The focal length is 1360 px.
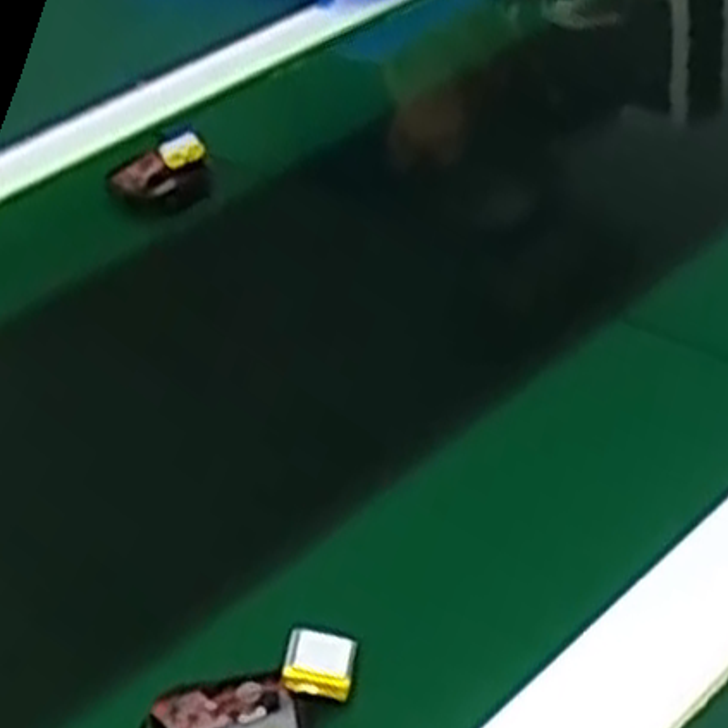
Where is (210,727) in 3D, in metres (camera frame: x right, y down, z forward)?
(-0.040, 0.095, 0.356)

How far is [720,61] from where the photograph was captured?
2.36 m

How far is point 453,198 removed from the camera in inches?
59.53

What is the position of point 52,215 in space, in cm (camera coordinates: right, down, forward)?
(-16.0, -7.6, 71.9)

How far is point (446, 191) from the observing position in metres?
1.50

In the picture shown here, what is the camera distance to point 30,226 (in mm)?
724

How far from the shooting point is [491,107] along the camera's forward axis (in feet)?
4.63

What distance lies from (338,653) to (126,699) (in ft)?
0.20

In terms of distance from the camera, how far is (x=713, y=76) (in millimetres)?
2408

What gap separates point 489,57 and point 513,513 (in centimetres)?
95.6

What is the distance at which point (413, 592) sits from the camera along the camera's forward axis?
16.25 inches

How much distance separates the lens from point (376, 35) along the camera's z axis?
81.9 centimetres

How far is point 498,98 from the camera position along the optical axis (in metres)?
1.41

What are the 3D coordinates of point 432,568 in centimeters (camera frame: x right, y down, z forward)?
(2.2, 6.4, 42.6)
